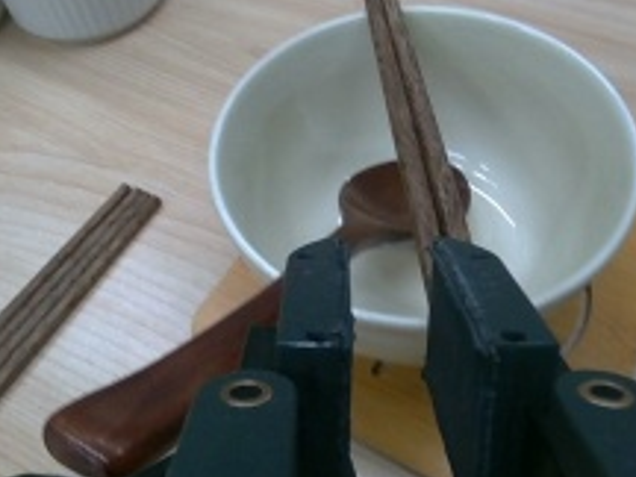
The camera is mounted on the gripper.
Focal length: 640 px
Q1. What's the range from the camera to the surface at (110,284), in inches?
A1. 9.6

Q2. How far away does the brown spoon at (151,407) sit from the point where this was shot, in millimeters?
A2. 90

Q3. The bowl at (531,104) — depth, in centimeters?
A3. 21.1

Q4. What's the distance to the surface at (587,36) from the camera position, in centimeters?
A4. 30.2

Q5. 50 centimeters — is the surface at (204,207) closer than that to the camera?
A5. Yep

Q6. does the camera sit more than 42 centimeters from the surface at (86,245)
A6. Nope

